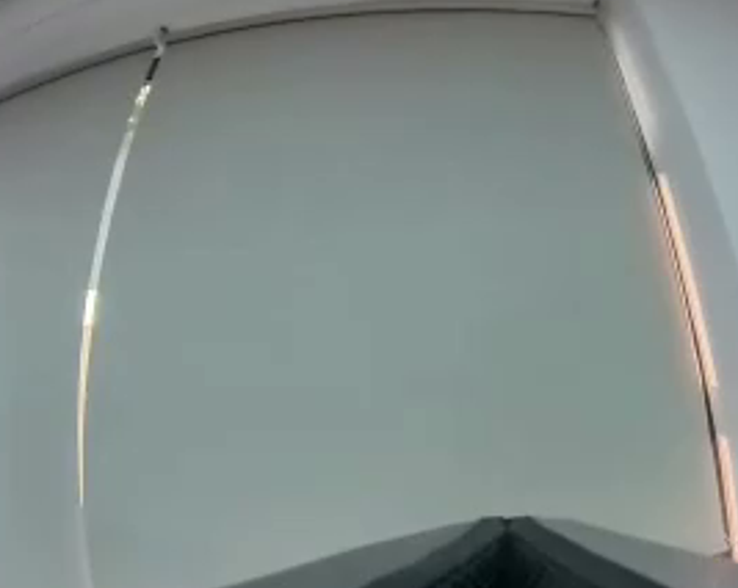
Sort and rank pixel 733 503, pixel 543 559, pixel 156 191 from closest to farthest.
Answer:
pixel 543 559, pixel 733 503, pixel 156 191

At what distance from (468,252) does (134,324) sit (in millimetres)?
959

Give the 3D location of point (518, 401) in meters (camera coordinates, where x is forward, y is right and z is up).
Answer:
(0.940, 0.353, -0.265)

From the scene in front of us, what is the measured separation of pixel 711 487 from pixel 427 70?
61.55 inches

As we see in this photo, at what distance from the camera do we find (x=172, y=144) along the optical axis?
1378 millimetres

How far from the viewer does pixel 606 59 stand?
1262 mm

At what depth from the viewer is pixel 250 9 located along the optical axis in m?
1.525

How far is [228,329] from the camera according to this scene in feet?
3.691

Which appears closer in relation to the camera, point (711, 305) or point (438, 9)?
point (711, 305)

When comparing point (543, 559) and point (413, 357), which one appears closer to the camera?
point (543, 559)

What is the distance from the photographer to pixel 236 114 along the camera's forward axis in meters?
1.376

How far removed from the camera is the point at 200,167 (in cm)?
132.2

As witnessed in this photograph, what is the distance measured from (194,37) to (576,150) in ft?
5.052

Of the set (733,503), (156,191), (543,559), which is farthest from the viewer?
(156,191)

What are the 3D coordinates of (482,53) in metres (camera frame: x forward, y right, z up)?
(1.327, 0.359, 0.861)

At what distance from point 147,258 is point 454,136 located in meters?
0.983

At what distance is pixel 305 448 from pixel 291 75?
3.924 ft

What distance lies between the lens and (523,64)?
1.289m

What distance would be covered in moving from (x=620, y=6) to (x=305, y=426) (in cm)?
176.9

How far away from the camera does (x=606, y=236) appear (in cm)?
104.0

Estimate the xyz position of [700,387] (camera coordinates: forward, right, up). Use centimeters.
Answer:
(86.2, 87.4, -25.6)

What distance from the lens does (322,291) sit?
3.657 ft

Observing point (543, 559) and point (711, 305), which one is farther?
point (711, 305)
